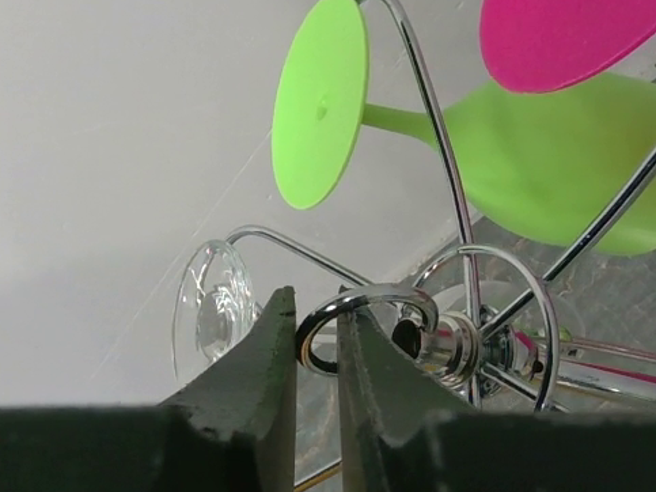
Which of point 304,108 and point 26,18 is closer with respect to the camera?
point 304,108

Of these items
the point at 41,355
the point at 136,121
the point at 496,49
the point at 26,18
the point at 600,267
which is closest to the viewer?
the point at 496,49

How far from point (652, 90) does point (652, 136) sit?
27 millimetres

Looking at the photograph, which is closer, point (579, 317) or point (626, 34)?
point (626, 34)

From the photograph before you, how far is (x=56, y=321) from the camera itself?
61.2 centimetres

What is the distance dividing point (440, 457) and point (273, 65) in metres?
0.40

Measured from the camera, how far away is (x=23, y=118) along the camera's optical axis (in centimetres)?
40.8

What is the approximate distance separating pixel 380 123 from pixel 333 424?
55.1 centimetres

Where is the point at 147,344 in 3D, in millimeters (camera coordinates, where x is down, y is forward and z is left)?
(115, 688, 212)

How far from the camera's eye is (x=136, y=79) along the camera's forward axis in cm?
39.9

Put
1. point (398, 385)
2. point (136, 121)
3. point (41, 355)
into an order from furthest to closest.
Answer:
point (41, 355), point (136, 121), point (398, 385)

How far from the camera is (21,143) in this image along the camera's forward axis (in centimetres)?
42.3

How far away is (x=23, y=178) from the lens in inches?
17.71

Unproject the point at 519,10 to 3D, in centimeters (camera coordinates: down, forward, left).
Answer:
(-5.5, 13.7, -4.5)

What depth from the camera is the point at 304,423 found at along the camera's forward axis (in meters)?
0.74

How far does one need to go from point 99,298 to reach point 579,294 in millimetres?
452

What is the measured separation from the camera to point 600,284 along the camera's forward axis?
0.46 m

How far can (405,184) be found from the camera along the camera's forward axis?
544 millimetres

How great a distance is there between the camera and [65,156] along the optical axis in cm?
44.1

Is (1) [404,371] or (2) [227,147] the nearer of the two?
(1) [404,371]

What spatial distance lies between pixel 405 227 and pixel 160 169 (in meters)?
0.25

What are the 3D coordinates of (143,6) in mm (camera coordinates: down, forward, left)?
(-148, 357, 114)

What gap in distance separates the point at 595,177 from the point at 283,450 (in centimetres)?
17.0
